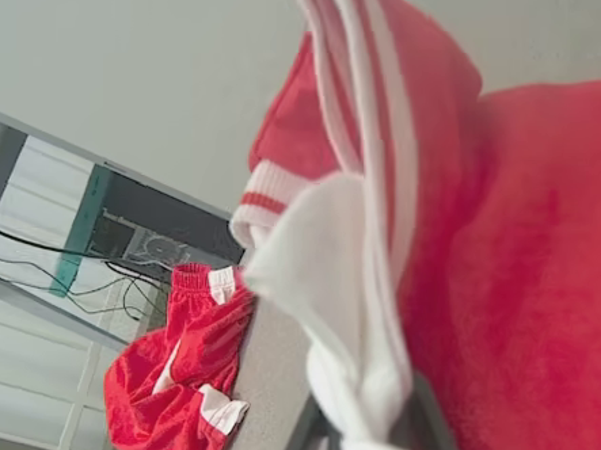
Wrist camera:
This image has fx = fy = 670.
**Next: depth of pixel x=92, y=298 minus depth of pixel x=178, y=362. (Unit: mm) Number only.**
1141

**How far does the camera sit from pixel x=577, y=279 in mm? Number only.**
151

**Compared with pixel x=554, y=325, is pixel x=190, y=54 closer to the camera?**
No.

